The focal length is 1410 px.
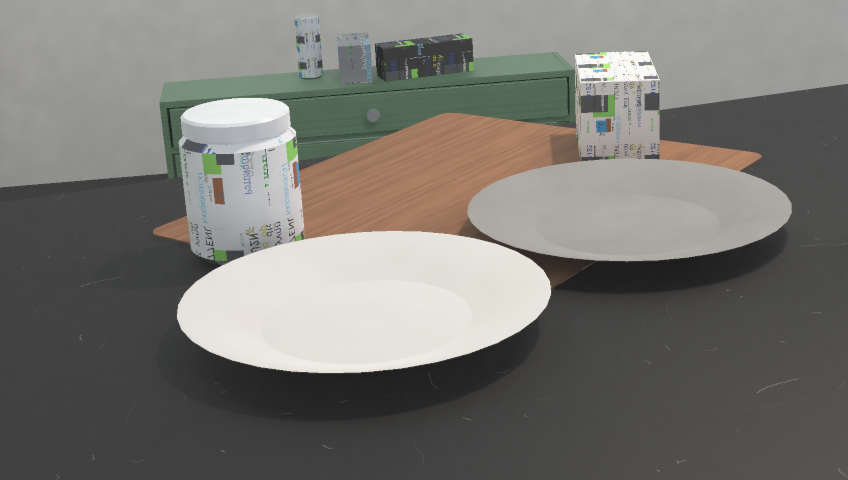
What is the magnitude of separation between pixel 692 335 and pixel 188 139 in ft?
1.246

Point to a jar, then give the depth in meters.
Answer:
[240,178], 0.979 meters

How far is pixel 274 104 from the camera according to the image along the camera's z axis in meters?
1.016

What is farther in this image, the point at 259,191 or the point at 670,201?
the point at 670,201

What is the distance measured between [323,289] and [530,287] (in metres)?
0.145

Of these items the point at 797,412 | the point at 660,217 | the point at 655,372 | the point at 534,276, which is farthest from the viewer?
the point at 660,217

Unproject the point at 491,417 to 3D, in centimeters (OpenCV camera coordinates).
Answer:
(3.7, 9.7, 76.6)

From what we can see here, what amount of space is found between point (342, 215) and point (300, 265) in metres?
0.144

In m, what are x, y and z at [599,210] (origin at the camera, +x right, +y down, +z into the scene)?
(0.133, -0.022, 1.068)

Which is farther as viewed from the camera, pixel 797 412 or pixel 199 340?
pixel 199 340

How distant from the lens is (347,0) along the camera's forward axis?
160.26 inches

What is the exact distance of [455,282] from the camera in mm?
936

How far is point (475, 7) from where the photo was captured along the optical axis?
412.1cm

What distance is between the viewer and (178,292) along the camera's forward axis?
0.968 meters

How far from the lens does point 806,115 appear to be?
1310mm

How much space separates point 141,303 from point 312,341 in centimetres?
15.3

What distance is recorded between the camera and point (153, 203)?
116.2cm

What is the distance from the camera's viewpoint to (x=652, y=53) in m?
4.231
